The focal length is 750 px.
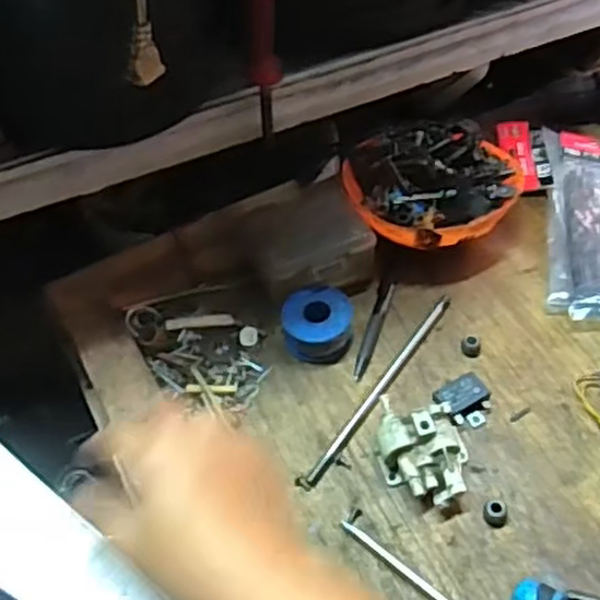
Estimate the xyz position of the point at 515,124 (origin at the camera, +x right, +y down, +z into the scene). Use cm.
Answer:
(21.8, -17.8, 73.5)

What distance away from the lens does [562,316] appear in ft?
1.92

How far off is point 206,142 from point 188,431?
0.33 m

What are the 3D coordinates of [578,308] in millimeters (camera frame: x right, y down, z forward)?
(221, 7, 580)

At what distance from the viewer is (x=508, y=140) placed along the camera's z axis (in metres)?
0.72

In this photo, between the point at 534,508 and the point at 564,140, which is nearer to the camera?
the point at 534,508

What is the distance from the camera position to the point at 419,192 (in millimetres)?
633

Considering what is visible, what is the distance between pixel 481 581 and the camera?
473 mm

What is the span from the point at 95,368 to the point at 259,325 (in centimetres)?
13.0

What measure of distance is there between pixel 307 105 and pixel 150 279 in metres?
0.22

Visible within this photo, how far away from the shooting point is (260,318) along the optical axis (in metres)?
0.61

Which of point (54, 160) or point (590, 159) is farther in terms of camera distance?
point (590, 159)

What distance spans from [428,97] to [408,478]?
47.0cm

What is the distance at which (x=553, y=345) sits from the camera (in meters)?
0.57

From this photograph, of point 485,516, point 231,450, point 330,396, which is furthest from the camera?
point 330,396

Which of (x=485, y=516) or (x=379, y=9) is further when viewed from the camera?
(x=379, y=9)

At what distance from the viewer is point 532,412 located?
1.781 feet

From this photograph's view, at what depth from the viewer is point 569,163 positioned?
2.233ft

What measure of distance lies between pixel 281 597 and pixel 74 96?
417 mm

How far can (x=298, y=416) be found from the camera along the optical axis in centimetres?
55.7

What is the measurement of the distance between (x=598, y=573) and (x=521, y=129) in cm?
43.4

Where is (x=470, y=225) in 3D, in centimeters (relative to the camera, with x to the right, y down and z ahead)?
(13.7, -6.0, 58.8)

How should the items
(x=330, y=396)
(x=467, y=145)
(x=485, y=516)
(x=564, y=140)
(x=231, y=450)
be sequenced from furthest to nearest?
(x=564, y=140) → (x=467, y=145) → (x=330, y=396) → (x=485, y=516) → (x=231, y=450)
